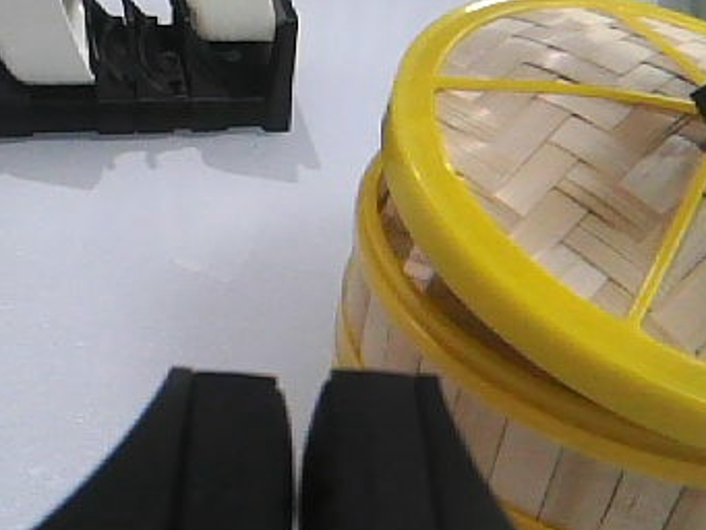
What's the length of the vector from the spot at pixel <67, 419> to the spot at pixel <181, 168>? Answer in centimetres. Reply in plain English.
The straight-line distance between the spot at pixel <67, 419> and the spot at pixel <181, 168> is 20.4 cm.
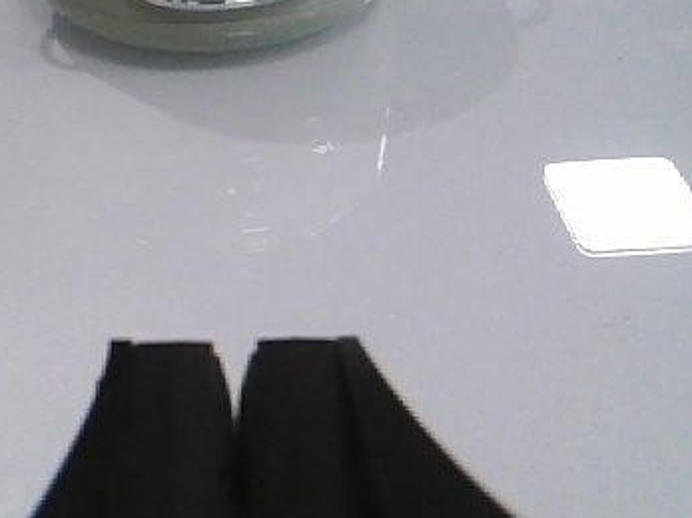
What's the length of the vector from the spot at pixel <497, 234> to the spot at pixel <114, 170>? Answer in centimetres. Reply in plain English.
The straight-line distance between the spot at pixel <497, 234> and the spot at pixel <114, 170> is 19.4 cm.
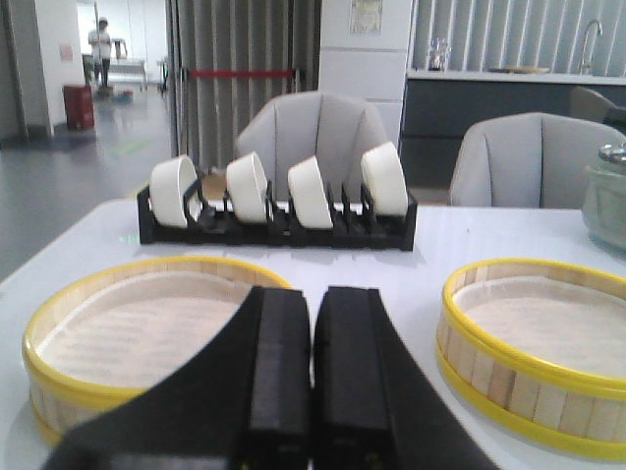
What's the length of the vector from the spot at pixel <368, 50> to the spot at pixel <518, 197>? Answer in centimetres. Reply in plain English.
The straight-line distance between the spot at pixel <368, 50> and the spot at pixel <518, 197> is 217.8 cm.
